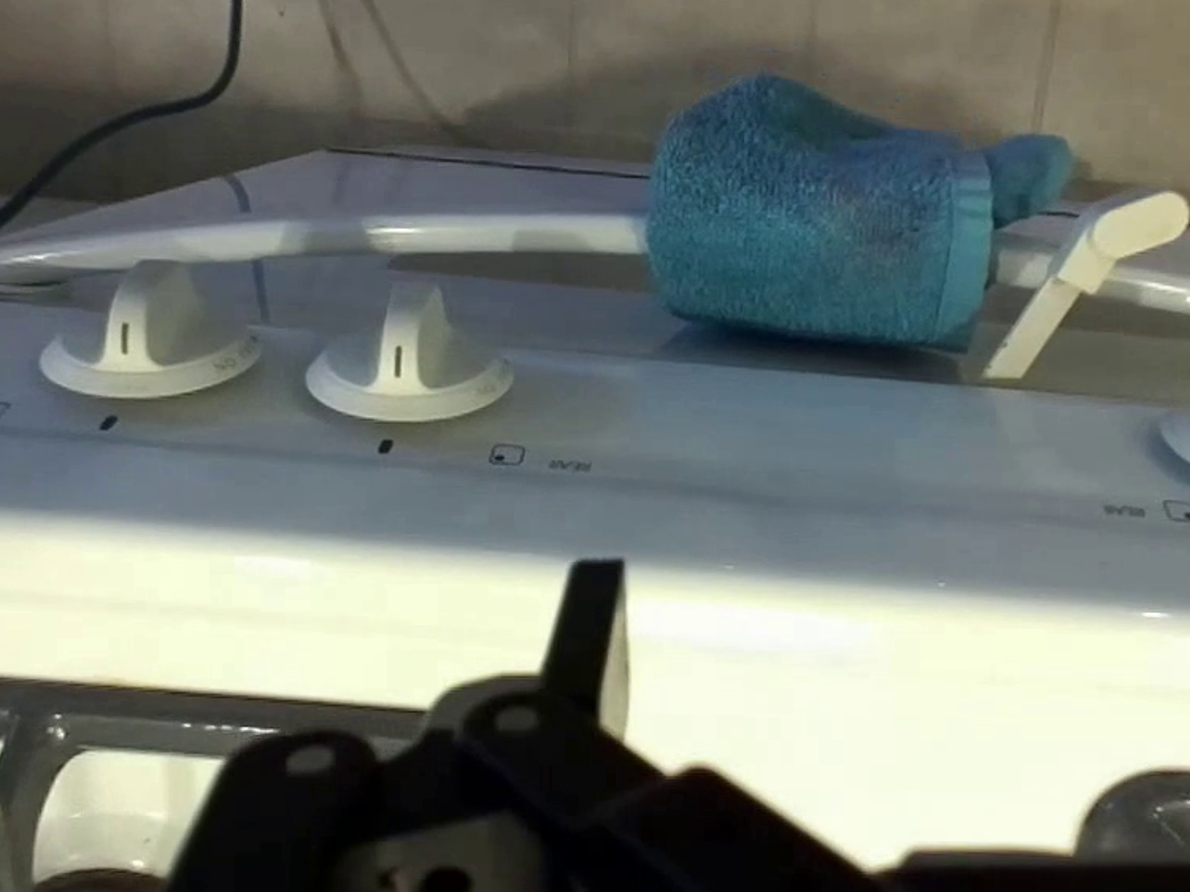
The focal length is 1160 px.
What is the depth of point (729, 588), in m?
0.285
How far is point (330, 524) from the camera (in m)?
0.290
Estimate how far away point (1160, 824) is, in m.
0.300
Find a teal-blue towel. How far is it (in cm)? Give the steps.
Location: (825, 211)
Opposite edges: (650, 179), (990, 253)
Span in pixels = sqrt((990 - 650)^2 + (253 - 179)^2) = 348 px
Physical span: about 11.7 cm
Distance = focal length * physical span / span in pixels = 1160 * 11.7 / 348 = 39.0 cm
